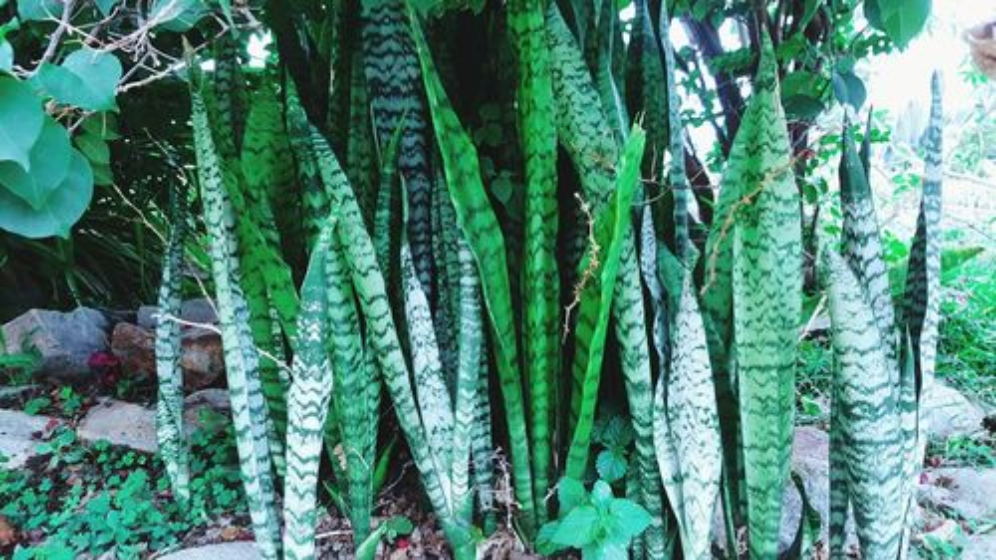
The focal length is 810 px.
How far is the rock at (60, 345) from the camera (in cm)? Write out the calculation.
Edge pixels: (3, 345), (108, 340)
Physical size ≈ 25.6 cm
Size in the image = sqrt((108 - 3)^2 + (345 - 340)^2) = 105 px
Depth = focal length * physical size / size in the image = 810 * 25.6 / 105 = 197.5 cm
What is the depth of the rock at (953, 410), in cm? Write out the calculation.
Edge pixels: (939, 380), (939, 441)
Physical size ≈ 14.6 cm
Size in the image = 441 - 380 = 61 px
Depth = focal length * physical size / size in the image = 810 * 14.6 / 61 = 193.9 cm
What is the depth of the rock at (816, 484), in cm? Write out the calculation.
Edge pixels: (821, 429), (804, 559)
Physical size ≈ 23.1 cm
Size in the image = sqrt((821 - 804)^2 + (559 - 429)^2) = 131 px
Depth = focal length * physical size / size in the image = 810 * 23.1 / 131 = 142.8 cm
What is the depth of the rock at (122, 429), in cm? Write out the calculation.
Edge pixels: (77, 426), (157, 441)
Physical size ≈ 16.3 cm
Size in the image = sqrt((157 - 77)^2 + (441 - 426)^2) = 81 px
Depth = focal length * physical size / size in the image = 810 * 16.3 / 81 = 163.0 cm
